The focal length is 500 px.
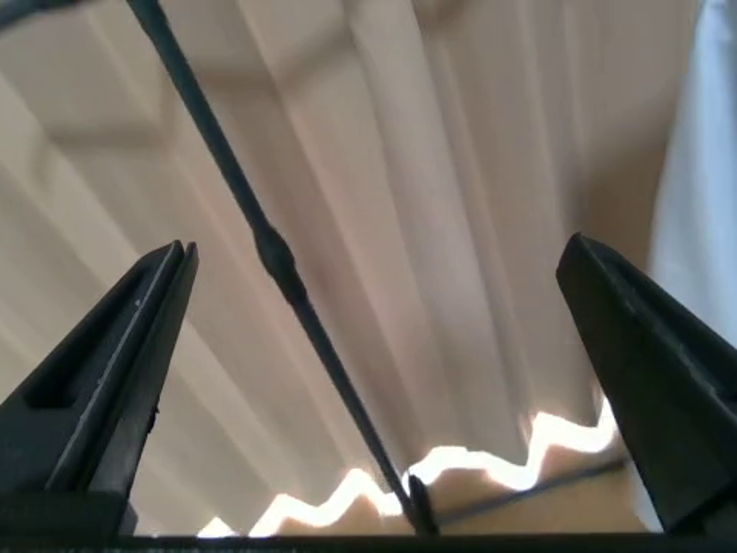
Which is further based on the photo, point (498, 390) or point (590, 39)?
point (498, 390)

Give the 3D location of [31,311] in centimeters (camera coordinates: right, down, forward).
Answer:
(-51.1, 5.2, 72.9)

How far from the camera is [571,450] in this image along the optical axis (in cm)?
112.7

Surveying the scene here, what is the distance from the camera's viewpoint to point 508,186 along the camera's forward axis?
75.5 cm

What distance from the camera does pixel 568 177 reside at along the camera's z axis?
73.2 centimetres

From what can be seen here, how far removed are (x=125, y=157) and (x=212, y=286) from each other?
23.4 cm

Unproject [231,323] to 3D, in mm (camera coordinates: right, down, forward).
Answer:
(-229, 76, 820)

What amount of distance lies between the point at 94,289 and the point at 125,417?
75.0 centimetres

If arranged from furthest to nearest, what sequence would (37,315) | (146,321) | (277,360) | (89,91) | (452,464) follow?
(452,464) > (277,360) > (37,315) > (89,91) > (146,321)

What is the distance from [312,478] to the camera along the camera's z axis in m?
1.113

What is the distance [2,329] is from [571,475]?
1.105 m

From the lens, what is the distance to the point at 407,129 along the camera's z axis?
61.7cm

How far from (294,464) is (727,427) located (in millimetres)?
1043

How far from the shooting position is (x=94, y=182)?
2.006 ft

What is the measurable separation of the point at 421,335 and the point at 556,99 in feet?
1.480

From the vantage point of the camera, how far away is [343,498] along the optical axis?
1.202 m

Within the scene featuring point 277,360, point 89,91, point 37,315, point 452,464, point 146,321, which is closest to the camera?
point 146,321

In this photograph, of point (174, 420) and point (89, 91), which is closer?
point (89, 91)

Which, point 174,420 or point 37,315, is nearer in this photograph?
point 37,315

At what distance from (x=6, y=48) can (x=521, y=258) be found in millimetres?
739

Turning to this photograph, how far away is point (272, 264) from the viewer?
1.753 feet

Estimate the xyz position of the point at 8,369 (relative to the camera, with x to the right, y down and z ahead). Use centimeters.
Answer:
(-59.5, 15.3, 79.2)

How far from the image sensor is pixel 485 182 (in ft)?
2.517
